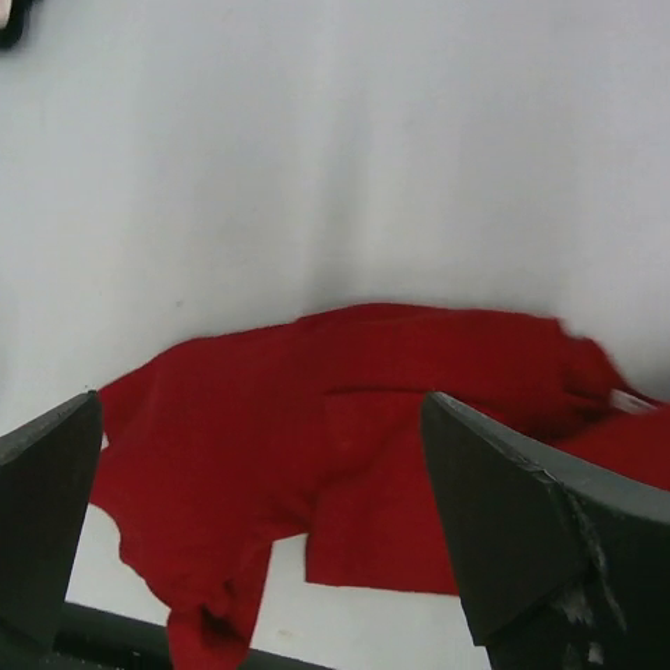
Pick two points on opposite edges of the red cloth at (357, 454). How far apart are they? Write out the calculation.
Real size ~ 36.1 cm
Opposite edges: (121, 535), (613, 367)
Size in pixels = sqrt((613 - 121)**2 + (535 - 367)**2) = 520 px
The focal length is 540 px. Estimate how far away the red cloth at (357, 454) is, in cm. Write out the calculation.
Depth = focal length * real size / size in pixels = 540 * 36.1 / 520 = 37.5 cm
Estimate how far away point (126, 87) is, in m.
0.420
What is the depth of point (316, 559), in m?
0.373
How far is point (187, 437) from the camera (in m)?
0.385
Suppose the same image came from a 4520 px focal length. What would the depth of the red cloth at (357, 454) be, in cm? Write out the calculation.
Depth = focal length * real size / size in pixels = 4520 * 36.1 / 520 = 313.8 cm
